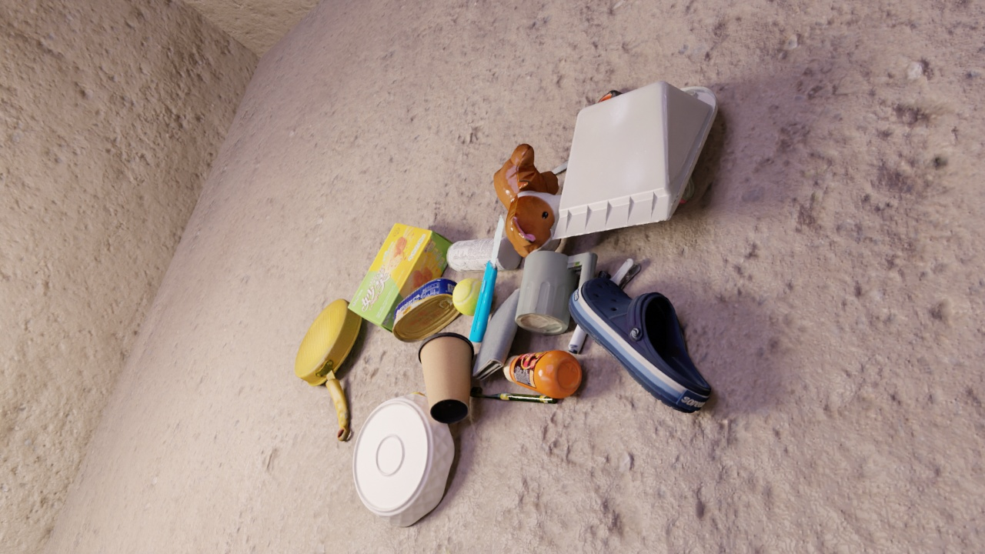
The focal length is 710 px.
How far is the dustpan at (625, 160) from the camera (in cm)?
103.3
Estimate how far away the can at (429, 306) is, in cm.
127.8
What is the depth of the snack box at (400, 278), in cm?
140.2
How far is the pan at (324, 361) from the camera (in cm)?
145.0
